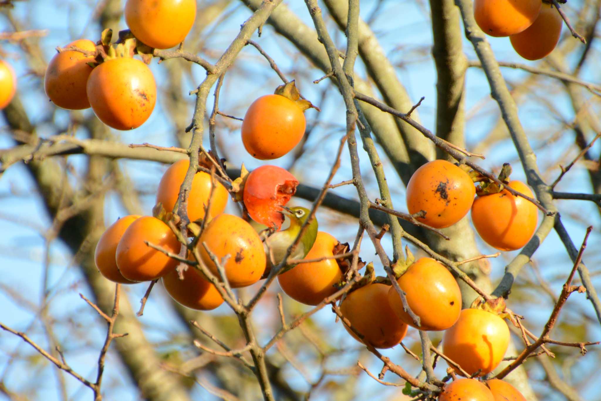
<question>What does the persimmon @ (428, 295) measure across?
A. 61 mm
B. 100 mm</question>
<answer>A.</answer>
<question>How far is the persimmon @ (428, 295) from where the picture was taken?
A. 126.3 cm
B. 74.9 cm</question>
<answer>B.</answer>
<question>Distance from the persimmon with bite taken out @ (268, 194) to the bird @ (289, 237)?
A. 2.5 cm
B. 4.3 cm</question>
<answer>B.</answer>
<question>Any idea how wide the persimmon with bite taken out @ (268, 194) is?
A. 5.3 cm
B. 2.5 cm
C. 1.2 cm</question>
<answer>A.</answer>
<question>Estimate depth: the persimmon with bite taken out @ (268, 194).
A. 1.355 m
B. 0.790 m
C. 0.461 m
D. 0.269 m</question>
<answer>B.</answer>
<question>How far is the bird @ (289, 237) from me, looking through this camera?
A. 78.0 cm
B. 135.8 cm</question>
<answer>A.</answer>
